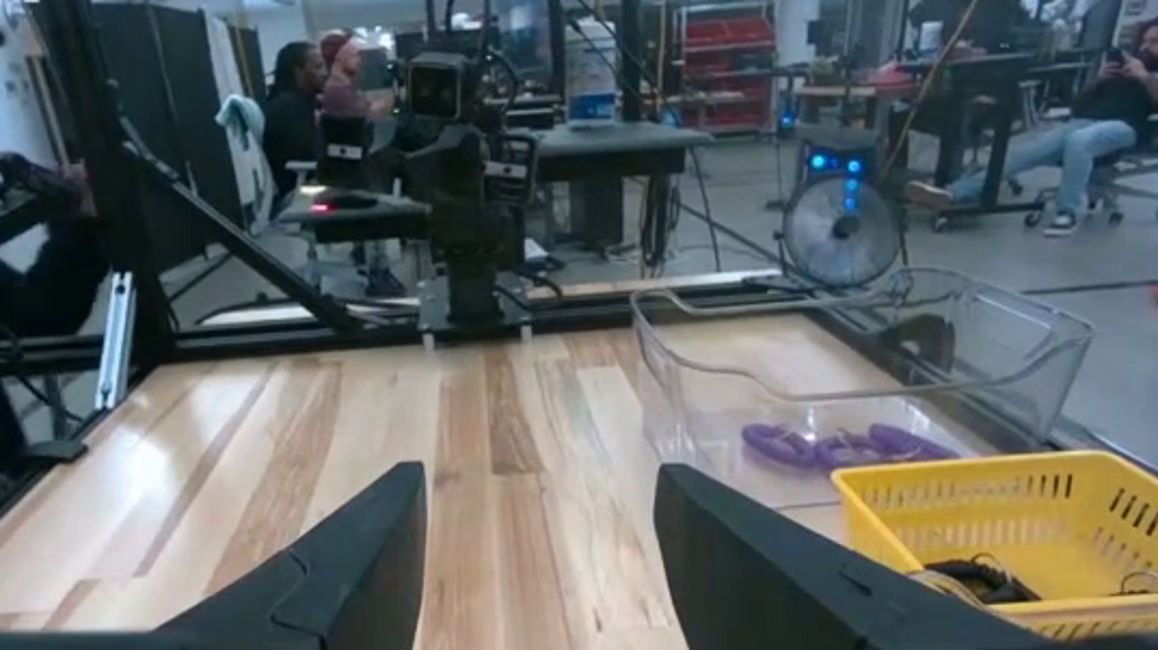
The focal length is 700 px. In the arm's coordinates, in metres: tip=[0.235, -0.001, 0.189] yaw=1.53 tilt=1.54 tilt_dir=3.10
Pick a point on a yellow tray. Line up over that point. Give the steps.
Yellow tray: pixel (1057, 512)
Where the gripper would land: below the picture
Gap right in the picture ≈ 0.304 m
Gap up in the picture ≈ 0.230 m
Picture right, in the arm's axes = (cos(yaw), sin(yaw)) = (cos(1.53), sin(1.53)) = (0.041, 0.999)
Picture up, in the arm's axes = (-sin(yaw), cos(yaw)) = (-0.999, 0.041)
Move = gap right · picture right + gap up · picture up = 0.304 · (0.041, 0.999) + 0.230 · (-0.999, 0.041) = (-0.217, 0.313) m
Goal = tip + move = (0.235, -0.001) + (-0.217, 0.313) = (0.018, 0.312) m
Distance to move = √((-0.217)² + 0.313²) = 0.381 m
Lined up before the move (within 0.02 m)? 0.381 ≥ 0.02, so no
